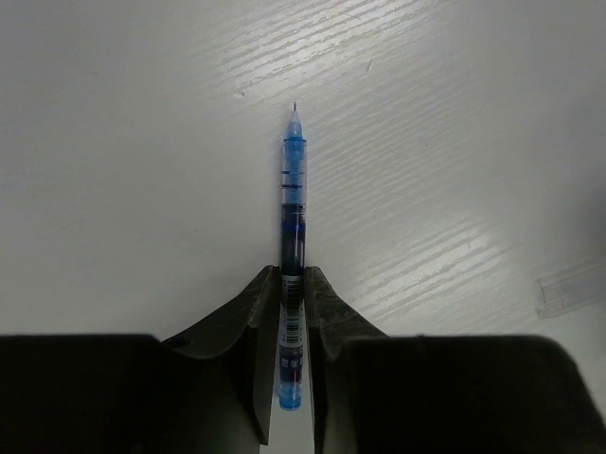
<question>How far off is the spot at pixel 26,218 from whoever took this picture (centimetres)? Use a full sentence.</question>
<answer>Along the camera's viewing axis, the spot at pixel 26,218 is 13.9 cm out.</answer>
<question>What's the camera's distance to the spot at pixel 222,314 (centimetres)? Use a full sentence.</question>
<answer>From the lens, the spot at pixel 222,314 is about 9.3 cm away.</answer>
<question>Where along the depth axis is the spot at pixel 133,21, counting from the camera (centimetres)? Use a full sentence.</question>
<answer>The spot at pixel 133,21 has a depth from the camera of 13.4 cm.</answer>
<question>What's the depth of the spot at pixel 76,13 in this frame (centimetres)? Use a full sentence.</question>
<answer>The spot at pixel 76,13 has a depth from the camera of 13.2 cm.</answer>
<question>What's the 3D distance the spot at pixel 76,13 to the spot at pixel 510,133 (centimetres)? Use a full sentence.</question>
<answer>The spot at pixel 510,133 lies at a distance from the spot at pixel 76,13 of about 17.3 cm.</answer>
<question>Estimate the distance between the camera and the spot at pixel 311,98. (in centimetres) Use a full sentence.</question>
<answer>The spot at pixel 311,98 is at a depth of 14.3 cm.</answer>
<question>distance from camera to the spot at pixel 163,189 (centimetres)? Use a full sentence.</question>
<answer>The distance between the lens and the spot at pixel 163,189 is 14.2 cm.</answer>
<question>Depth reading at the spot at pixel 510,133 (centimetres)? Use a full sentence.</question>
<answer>The z-distance from the camera to the spot at pixel 510,133 is 15.2 cm.</answer>
